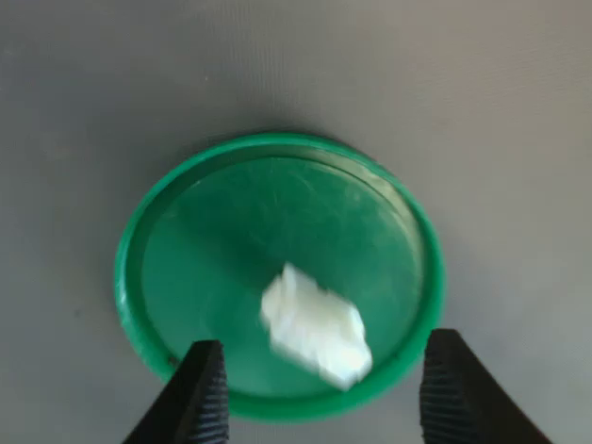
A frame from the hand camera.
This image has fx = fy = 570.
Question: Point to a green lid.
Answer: [277, 212]

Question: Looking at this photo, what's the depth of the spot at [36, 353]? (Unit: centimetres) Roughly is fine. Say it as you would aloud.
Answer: Seventeen centimetres.

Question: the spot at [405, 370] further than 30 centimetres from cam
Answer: No.

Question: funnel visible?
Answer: No.

